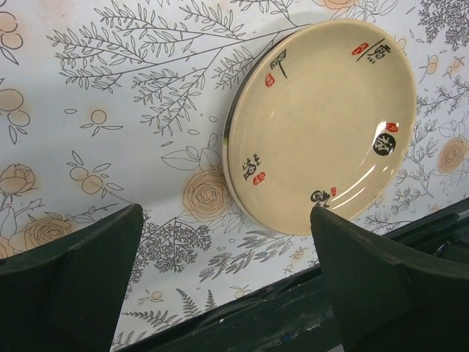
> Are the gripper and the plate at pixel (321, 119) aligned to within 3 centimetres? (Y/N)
N
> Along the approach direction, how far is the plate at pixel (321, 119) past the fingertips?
0.089 metres more.
